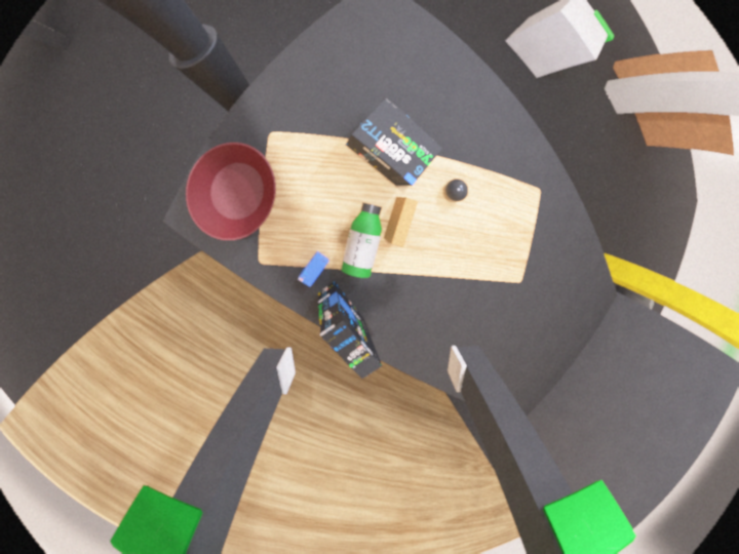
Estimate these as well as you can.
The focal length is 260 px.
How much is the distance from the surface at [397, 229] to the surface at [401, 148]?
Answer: 116 millimetres
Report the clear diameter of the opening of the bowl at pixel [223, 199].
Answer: 133 millimetres
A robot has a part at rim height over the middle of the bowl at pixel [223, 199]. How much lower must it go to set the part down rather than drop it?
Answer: 38 millimetres
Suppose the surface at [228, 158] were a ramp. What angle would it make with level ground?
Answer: 57°
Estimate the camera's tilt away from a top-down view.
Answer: 22°
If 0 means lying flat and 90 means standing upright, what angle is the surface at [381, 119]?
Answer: 0°
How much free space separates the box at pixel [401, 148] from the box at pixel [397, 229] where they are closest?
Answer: 16 millimetres
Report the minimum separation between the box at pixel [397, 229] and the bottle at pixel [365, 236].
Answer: 12 millimetres
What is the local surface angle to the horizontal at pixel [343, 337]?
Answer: 0°
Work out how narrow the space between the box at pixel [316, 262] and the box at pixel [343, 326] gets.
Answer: 22 millimetres
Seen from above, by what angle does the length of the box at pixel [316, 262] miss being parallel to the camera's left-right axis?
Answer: 51°
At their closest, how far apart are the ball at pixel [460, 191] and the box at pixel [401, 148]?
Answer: 59 millimetres
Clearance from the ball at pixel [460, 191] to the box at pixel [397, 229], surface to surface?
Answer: 63 millimetres
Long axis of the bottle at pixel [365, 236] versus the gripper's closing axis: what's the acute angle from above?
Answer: 75°
